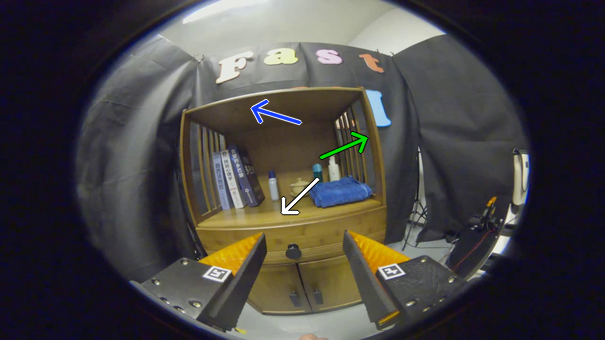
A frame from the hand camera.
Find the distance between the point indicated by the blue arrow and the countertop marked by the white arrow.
0.395 metres
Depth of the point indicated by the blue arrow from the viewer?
0.447 metres
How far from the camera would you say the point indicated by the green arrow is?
0.803 metres
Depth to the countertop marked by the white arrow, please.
0.439 metres
